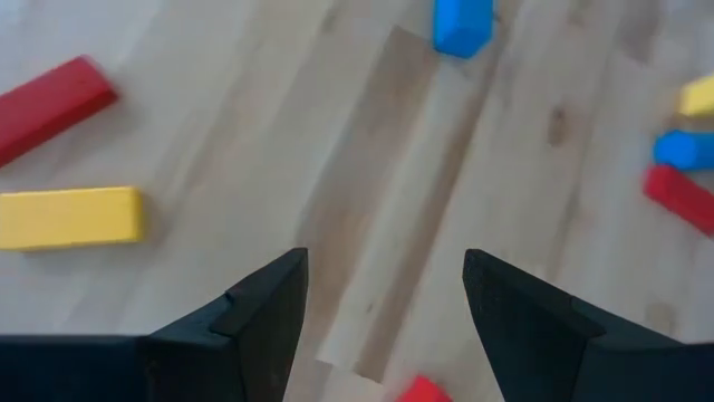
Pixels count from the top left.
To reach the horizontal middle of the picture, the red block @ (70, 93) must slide right.
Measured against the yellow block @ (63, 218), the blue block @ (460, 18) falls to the right in the image.
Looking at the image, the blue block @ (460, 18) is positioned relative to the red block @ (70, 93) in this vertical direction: up.
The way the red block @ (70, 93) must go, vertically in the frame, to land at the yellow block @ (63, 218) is down.
